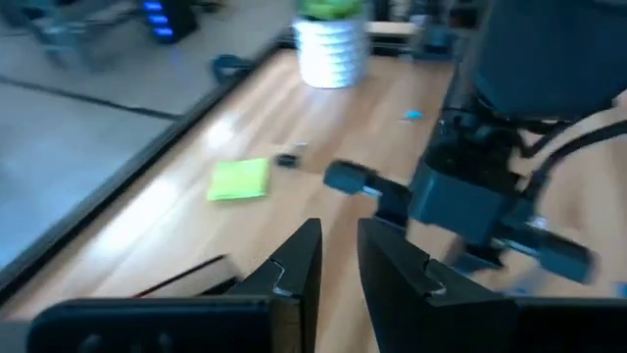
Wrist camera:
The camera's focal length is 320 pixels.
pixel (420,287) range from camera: 6 cm.
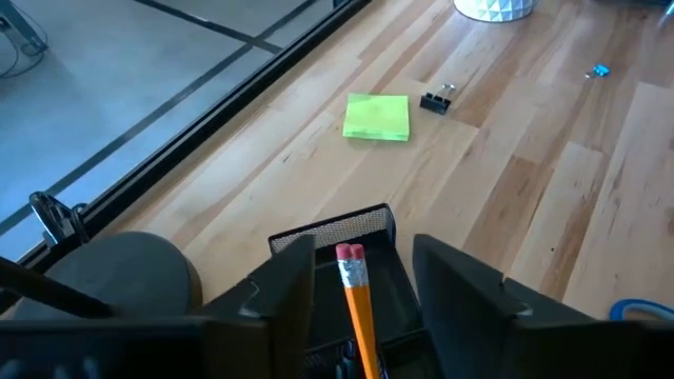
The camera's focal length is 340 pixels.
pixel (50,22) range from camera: 261 cm.
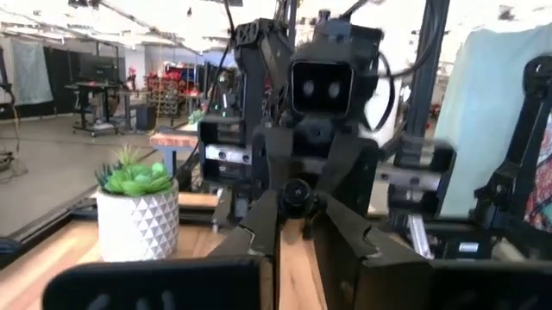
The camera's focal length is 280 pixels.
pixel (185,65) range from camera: 547 cm.
